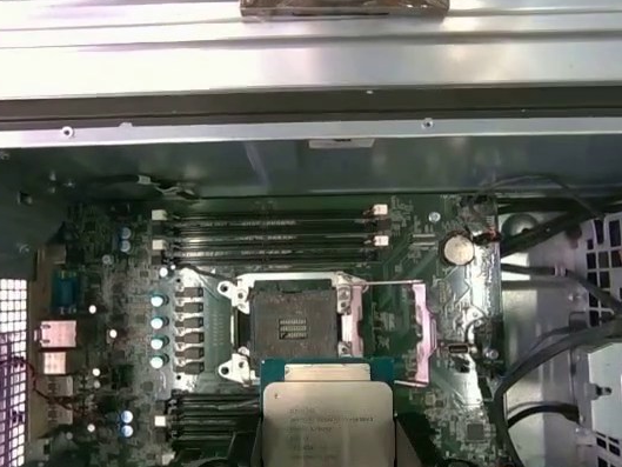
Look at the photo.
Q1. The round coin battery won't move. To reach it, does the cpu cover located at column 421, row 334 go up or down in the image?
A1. up

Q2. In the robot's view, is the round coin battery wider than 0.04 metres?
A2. no

